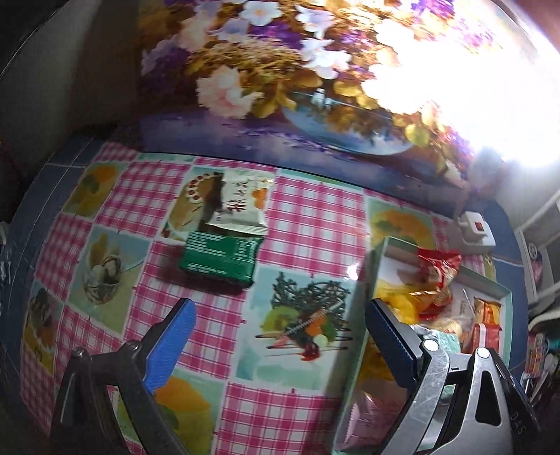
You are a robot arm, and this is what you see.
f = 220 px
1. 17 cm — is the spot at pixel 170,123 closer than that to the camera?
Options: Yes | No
No
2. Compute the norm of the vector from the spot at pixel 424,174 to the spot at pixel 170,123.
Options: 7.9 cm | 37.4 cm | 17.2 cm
37.4 cm
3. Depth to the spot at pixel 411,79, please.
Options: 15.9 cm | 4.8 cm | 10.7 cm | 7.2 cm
15.9 cm
